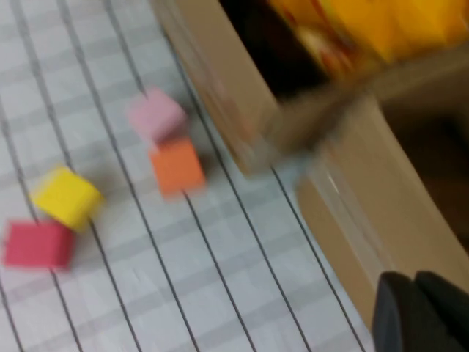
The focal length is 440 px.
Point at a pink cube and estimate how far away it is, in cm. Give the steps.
Position in the image: (157, 116)
Opposite edges: (137, 132), (175, 102)
Span in pixels = √((175 - 137)² + (132 - 102)²) = 48 px
Real span ≈ 4.1 cm
Distance from the camera = focal length · real span / span in pixels = 440 · 4.1 / 48 = 37.6 cm
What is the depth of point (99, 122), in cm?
38.9
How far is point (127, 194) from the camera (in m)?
0.374
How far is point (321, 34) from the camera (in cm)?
31.6
